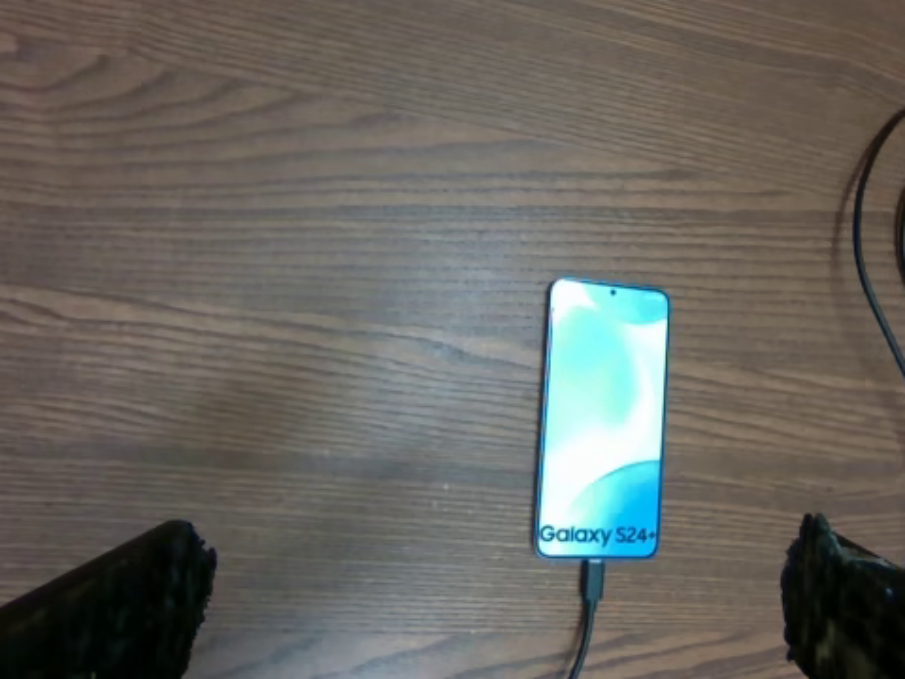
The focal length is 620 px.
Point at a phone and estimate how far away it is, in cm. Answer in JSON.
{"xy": [598, 512], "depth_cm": 34.7}
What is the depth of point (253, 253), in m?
0.32
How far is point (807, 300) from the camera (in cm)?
40.3
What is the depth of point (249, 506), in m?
0.31
